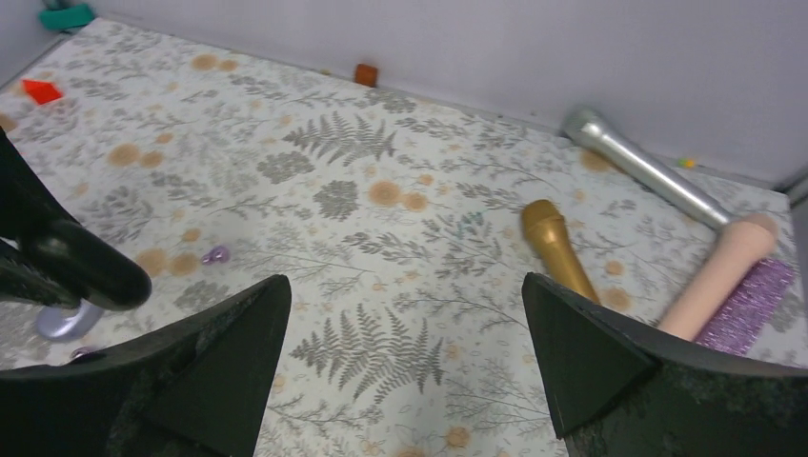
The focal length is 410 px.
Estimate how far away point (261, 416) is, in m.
0.121
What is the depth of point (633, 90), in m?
0.525
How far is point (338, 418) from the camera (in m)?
0.394
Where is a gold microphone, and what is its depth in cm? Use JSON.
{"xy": [557, 249], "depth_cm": 45.4}
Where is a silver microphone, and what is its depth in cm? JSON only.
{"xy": [643, 167], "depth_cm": 52.9}
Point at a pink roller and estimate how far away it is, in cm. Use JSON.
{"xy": [724, 276], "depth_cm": 44.7}
